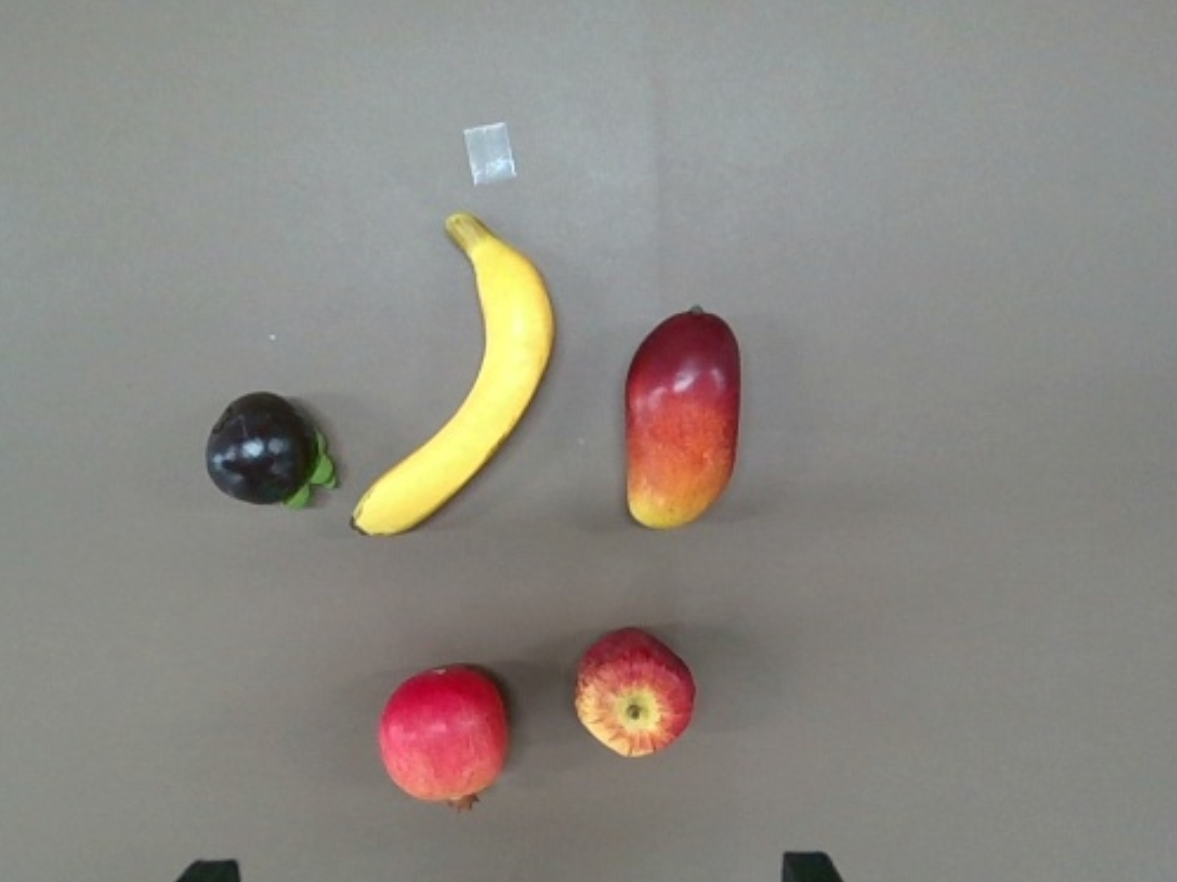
Trimming the image from the top edge downward, which of the red fruit near 444,744 or the banana stays visible longer?
Answer:
the red fruit
Looking from the camera, where would a wedge on the apple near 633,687 stop it from drifting sideways into the red fruit near 444,744, left or right?
Answer:
left
If the image were mirrored left-to-right, which side would the apple be on relative to the banana, left or right?
Answer:
left
